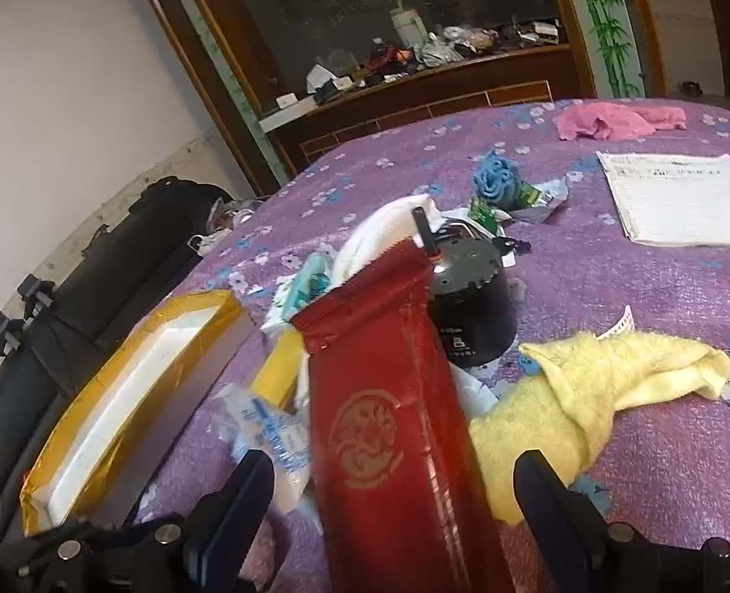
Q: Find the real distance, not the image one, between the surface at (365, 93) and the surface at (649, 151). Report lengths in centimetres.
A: 102 cm
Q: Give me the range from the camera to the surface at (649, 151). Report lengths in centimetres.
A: 30 cm
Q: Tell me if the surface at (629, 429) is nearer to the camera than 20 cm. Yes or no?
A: Yes
